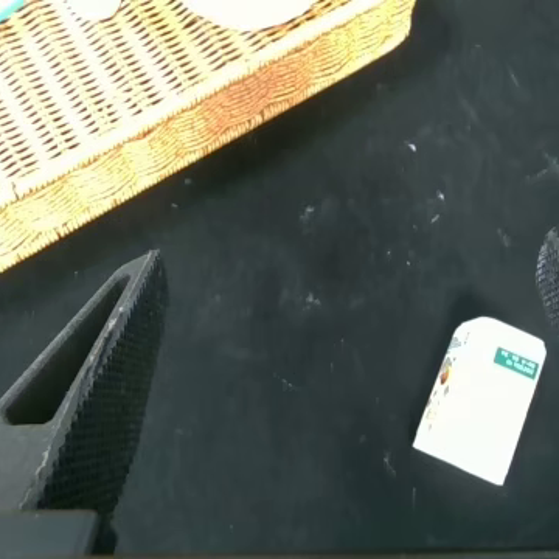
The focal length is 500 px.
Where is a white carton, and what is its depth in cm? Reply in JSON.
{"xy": [485, 395], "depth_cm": 26.0}
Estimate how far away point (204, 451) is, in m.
0.28
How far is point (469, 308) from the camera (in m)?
0.31
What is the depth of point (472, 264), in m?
0.31
